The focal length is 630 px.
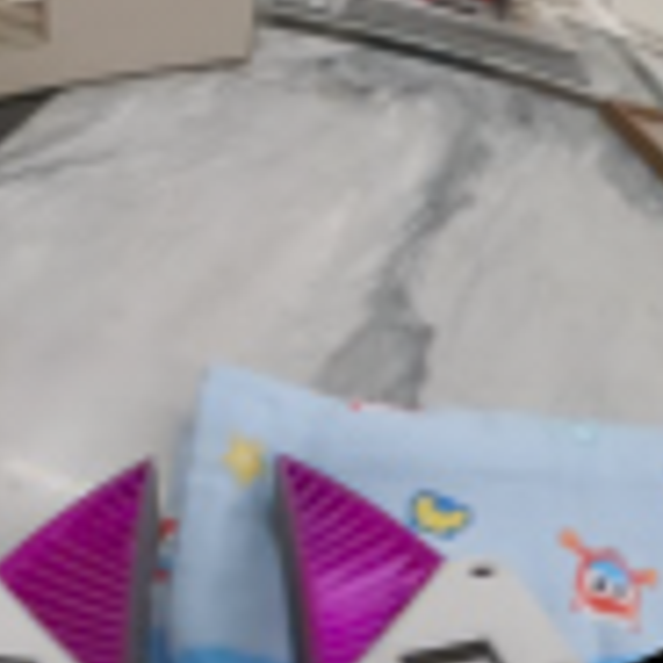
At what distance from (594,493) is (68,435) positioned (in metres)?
0.195

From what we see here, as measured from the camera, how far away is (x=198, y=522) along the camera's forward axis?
182 millimetres

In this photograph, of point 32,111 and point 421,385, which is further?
point 32,111

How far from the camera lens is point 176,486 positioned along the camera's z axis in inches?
8.08

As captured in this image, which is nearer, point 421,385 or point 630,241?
point 421,385

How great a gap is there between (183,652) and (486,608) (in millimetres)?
94

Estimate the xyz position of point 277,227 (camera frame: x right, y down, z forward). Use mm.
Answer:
(-27, -53, 320)

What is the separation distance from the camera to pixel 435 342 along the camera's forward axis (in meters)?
0.284

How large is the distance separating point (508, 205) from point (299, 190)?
5.32 inches

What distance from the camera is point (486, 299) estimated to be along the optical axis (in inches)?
12.28

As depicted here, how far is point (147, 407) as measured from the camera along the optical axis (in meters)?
0.227

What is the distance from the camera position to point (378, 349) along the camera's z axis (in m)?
0.273

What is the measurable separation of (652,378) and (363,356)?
0.157 m

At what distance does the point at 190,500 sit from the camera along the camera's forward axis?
186mm

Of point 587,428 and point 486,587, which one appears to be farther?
point 587,428

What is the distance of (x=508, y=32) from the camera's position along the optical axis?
66.2 cm

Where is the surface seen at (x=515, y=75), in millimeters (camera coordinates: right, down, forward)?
(189, -237, 563)

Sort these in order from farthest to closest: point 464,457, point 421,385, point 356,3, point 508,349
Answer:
1. point 356,3
2. point 508,349
3. point 421,385
4. point 464,457

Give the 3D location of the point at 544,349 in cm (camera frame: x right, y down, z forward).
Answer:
(10.4, 1.2, 29.4)

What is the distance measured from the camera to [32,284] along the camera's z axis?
0.835 feet

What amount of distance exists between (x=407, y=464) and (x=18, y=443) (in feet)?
0.443

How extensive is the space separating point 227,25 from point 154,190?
0.613 ft

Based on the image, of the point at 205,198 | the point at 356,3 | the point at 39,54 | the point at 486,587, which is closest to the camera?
the point at 486,587
